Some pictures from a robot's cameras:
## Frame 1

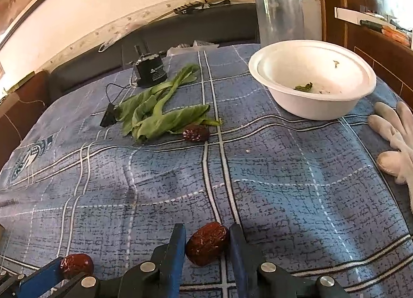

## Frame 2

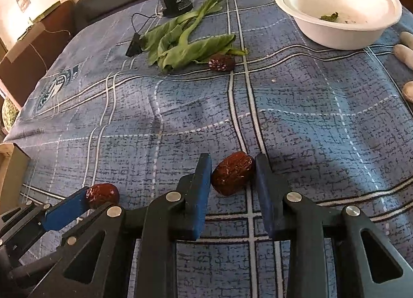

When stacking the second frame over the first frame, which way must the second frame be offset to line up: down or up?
down
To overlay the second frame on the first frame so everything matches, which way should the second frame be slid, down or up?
down
